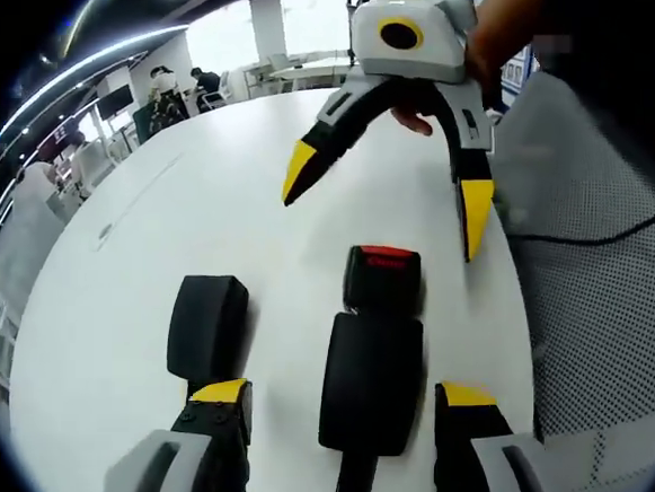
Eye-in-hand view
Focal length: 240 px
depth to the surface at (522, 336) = 5.0 in
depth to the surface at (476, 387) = 4.4 in
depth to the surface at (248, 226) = 9.2 in
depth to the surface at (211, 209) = 10.4 in
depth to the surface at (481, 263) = 6.8 in
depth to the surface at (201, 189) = 12.0 in
